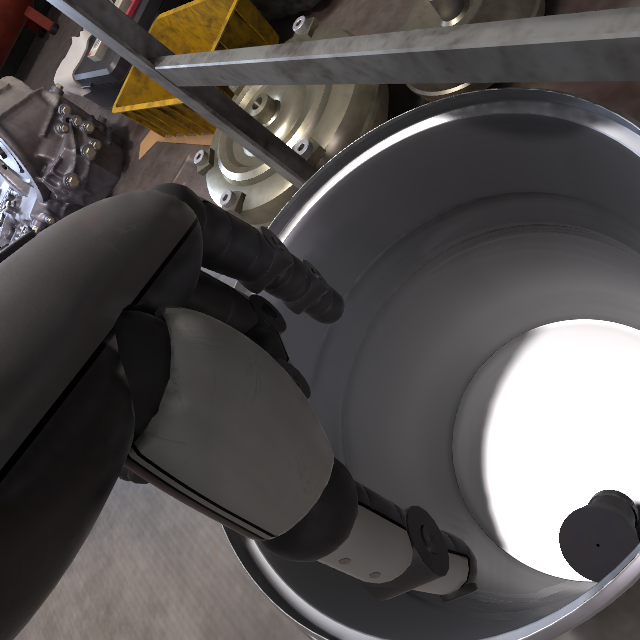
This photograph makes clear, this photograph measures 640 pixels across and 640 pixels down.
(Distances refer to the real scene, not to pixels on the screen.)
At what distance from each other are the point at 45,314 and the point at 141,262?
21 millimetres

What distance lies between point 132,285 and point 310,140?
0.60 metres

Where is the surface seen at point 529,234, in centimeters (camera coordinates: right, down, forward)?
(14.3, -5.8, 39.0)

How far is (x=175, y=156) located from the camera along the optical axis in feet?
3.69

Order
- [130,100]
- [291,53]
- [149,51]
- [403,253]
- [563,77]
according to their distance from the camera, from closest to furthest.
[563,77] < [291,53] < [403,253] < [149,51] < [130,100]

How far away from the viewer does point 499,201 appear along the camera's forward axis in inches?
14.53

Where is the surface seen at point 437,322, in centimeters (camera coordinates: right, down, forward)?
(9.7, 0.2, 47.3)

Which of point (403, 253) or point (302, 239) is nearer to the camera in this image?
point (302, 239)

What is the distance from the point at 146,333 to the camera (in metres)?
0.08

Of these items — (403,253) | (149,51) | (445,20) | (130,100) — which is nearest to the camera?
(403,253)

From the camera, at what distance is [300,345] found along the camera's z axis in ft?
1.34

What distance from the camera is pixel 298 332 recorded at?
16.02 inches

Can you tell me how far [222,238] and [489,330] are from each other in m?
0.41

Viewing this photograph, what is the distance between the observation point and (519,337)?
1.676 feet

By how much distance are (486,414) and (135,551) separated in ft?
1.74

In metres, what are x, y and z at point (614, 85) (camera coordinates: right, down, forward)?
(0.279, -0.223, 0.542)

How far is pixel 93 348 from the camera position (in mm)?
69

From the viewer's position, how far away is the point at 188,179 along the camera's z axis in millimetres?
1053

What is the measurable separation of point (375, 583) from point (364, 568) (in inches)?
0.43

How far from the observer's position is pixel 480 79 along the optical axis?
0.25m

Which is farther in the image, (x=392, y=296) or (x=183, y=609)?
(x=183, y=609)

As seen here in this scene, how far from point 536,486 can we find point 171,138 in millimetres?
986
